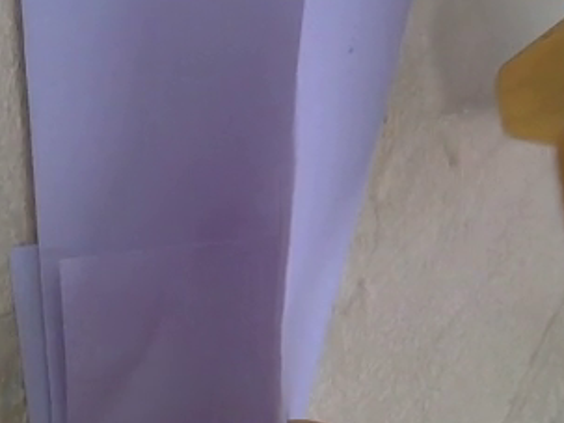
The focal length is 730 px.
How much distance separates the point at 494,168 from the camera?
178mm

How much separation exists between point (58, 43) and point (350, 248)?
0.065 metres

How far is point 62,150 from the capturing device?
9.5 cm

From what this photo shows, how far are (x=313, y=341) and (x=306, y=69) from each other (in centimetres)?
4.9

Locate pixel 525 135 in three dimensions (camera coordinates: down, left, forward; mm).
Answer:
(-17, -53, 157)

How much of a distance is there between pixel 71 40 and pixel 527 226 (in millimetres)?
130

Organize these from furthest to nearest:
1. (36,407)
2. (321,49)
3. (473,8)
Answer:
(473,8), (321,49), (36,407)

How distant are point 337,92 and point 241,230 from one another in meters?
0.039

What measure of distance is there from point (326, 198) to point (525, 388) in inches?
3.13

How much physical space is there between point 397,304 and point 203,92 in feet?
0.192

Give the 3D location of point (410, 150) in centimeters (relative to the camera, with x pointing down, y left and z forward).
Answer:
(-1.3, -2.7, 15.3)

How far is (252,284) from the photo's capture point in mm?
117

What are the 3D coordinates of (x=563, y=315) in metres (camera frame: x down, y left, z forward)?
(0.028, -0.075, 0.195)

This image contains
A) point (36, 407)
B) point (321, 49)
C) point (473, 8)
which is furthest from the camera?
point (473, 8)

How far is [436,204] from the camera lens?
157 millimetres

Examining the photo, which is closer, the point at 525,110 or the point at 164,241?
the point at 164,241

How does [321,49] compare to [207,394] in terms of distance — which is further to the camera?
[321,49]

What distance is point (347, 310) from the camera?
13.2 centimetres

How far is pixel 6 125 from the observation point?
9.0cm

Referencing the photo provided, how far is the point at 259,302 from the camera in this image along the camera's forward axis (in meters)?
0.118

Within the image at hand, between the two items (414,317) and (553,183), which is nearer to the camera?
(414,317)

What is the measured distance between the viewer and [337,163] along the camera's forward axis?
13.6cm

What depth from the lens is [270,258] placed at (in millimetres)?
120
